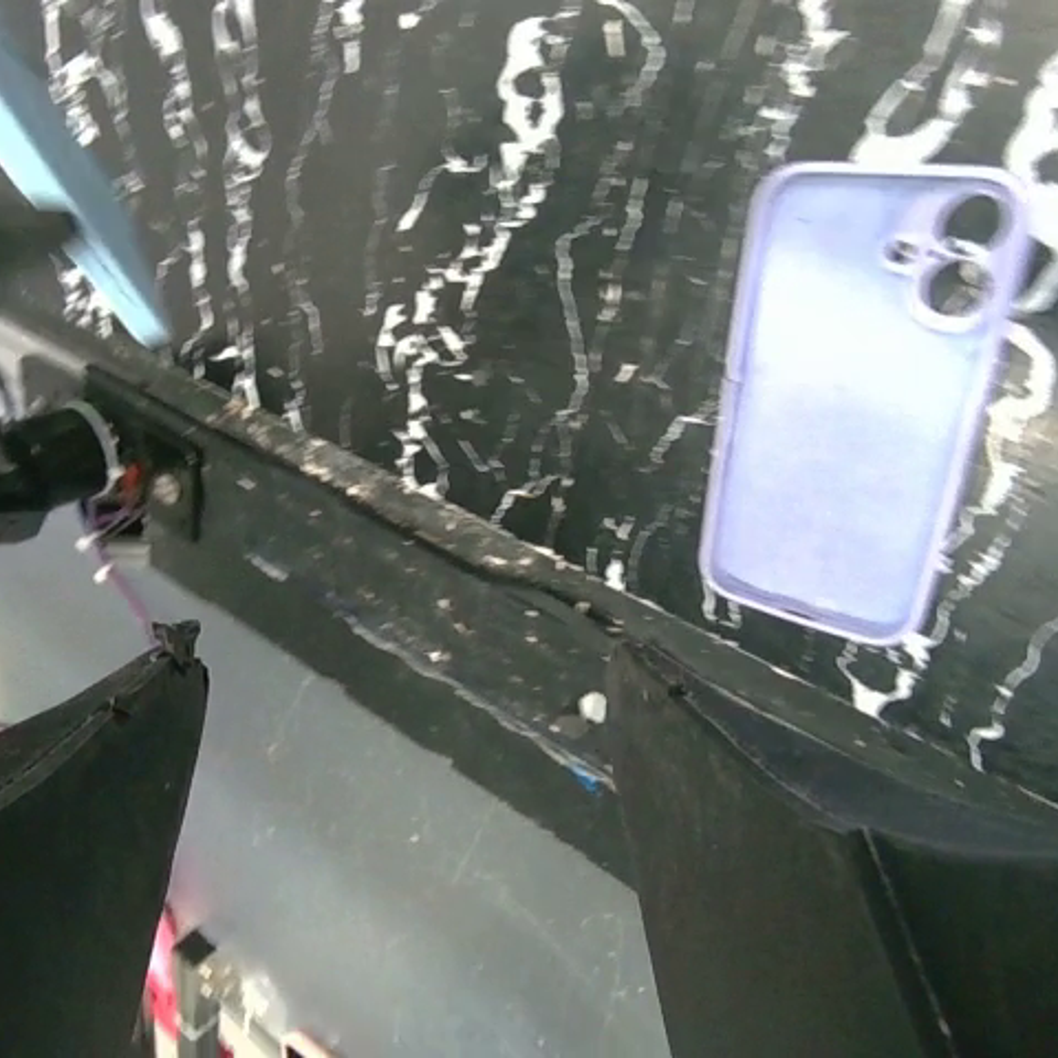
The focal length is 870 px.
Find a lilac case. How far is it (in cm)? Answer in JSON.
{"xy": [873, 303], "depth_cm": 26.7}
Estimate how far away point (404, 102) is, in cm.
35.2
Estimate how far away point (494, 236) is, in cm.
34.6
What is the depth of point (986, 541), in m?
0.271
